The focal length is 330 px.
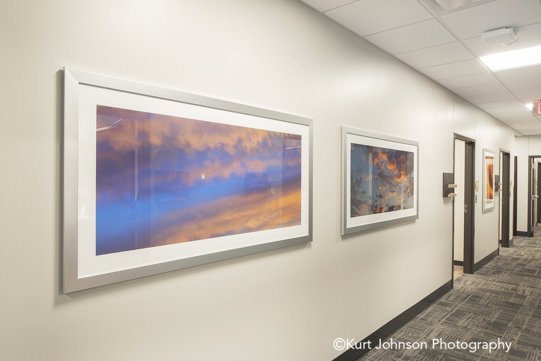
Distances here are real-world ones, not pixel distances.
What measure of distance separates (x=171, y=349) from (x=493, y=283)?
14.2 ft

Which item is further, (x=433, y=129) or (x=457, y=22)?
(x=433, y=129)

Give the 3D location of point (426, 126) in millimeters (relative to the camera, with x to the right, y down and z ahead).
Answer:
(1562, -537, 3331)

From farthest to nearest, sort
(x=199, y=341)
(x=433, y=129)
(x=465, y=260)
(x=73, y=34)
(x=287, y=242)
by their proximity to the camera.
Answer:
(x=465, y=260) → (x=433, y=129) → (x=287, y=242) → (x=199, y=341) → (x=73, y=34)

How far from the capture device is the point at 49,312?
104 cm

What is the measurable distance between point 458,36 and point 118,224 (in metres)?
2.50

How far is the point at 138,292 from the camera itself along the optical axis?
124 cm

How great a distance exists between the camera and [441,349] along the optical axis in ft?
8.36

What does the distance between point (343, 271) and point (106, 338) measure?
1549mm

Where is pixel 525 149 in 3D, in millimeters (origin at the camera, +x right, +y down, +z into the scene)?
(5823, -712, 7625)

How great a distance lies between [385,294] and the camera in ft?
8.98

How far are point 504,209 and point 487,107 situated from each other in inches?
108

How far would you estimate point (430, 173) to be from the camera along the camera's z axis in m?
3.40

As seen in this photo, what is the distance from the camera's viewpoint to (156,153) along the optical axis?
1259mm

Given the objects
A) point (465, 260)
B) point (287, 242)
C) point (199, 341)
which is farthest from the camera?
point (465, 260)

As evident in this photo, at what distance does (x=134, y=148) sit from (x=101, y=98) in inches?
7.8

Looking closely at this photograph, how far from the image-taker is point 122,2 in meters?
1.19

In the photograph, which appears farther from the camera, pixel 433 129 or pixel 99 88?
pixel 433 129

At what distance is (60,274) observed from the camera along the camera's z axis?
106cm

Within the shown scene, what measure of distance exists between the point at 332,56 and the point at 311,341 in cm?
178

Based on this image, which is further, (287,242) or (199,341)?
(287,242)

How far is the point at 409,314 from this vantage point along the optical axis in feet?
10.1

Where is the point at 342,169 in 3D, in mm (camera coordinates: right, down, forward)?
(482, -70, 2220)
